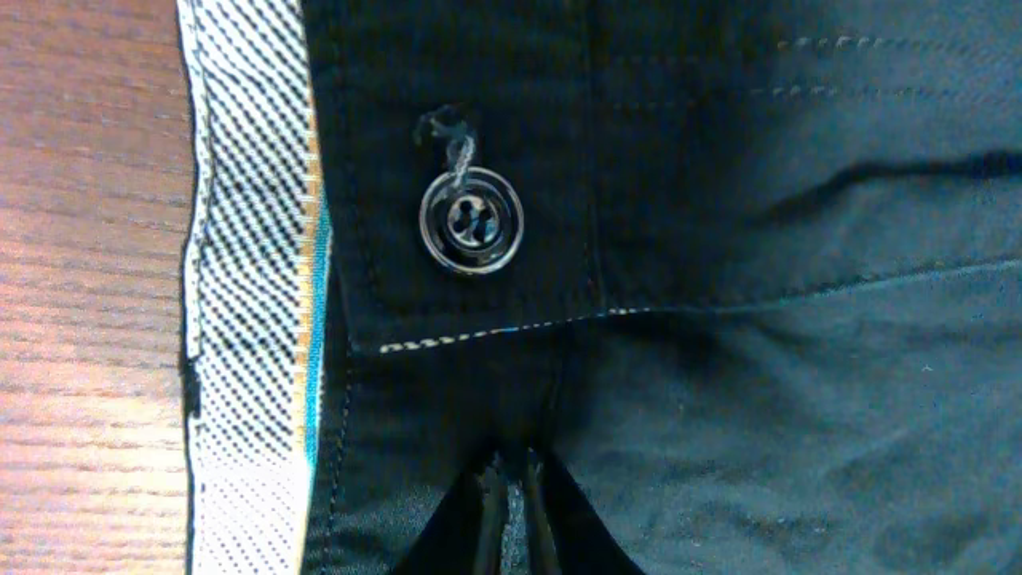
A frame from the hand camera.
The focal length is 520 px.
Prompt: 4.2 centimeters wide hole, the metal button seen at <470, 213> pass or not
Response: Yes

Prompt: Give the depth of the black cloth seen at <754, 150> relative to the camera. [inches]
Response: 3.8 inches

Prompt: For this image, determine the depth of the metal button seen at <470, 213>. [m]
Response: 0.087 meters

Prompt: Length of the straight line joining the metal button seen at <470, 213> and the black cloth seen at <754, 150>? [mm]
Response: 55 millimeters

